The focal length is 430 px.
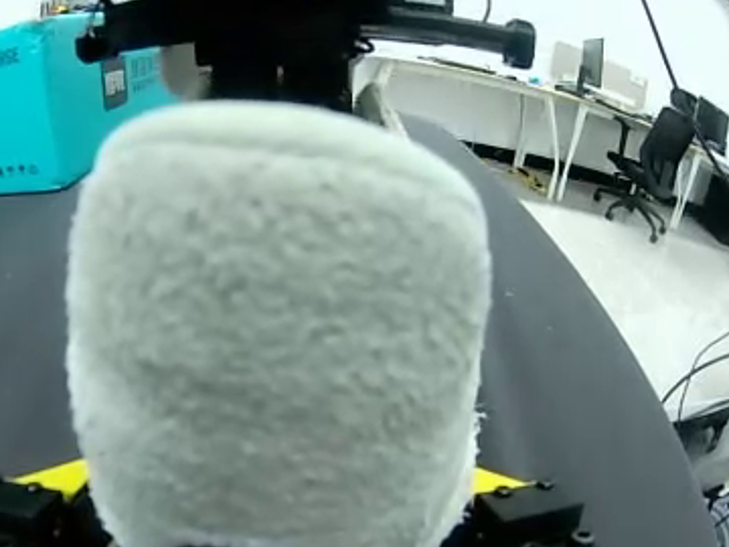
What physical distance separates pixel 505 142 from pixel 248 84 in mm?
3479

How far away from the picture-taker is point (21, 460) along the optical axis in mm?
103

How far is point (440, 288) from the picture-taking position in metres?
0.053

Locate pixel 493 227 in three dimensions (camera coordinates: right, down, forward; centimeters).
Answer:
(10.1, -3.6, 32.0)

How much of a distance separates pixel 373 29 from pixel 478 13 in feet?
10.544

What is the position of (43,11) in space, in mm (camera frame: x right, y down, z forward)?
(-2327, -2210, 2181)

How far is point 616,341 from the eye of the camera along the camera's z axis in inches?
8.84

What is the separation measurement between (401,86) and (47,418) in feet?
10.472

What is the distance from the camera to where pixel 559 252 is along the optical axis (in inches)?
12.13

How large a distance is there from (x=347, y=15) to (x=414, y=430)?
0.104 meters

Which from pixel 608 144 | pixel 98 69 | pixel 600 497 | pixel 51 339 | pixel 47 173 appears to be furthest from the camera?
pixel 608 144

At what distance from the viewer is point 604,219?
2700mm

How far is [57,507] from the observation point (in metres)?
0.055

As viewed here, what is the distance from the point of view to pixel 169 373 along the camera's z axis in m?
0.046

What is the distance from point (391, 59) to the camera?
7.936 ft

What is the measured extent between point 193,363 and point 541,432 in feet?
0.513

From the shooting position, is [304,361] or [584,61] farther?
[584,61]

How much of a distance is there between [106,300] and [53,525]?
0.050 meters

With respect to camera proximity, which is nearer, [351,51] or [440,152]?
[351,51]

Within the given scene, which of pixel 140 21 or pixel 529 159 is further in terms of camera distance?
pixel 529 159

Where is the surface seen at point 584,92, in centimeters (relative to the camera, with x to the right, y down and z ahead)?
(172.6, -135.6, 271.1)

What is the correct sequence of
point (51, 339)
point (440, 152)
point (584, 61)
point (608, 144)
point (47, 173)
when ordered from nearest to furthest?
1. point (51, 339)
2. point (47, 173)
3. point (440, 152)
4. point (584, 61)
5. point (608, 144)

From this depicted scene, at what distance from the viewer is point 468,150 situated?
1.686ft
